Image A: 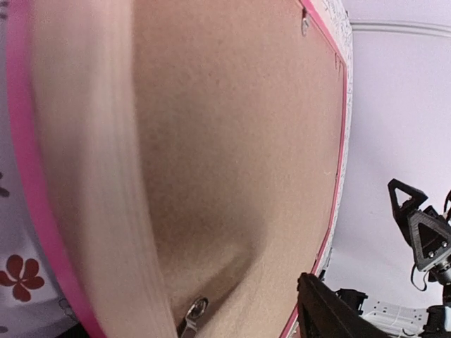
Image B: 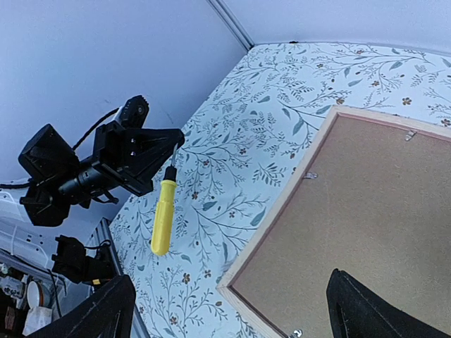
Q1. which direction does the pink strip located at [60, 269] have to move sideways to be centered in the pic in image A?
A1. right

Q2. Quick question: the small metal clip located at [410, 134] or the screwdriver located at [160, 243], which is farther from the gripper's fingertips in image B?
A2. small metal clip

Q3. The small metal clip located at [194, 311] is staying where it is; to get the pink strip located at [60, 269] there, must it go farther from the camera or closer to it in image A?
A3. farther

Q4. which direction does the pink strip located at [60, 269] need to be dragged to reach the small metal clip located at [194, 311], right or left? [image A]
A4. right

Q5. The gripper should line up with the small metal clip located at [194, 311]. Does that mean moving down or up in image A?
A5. down

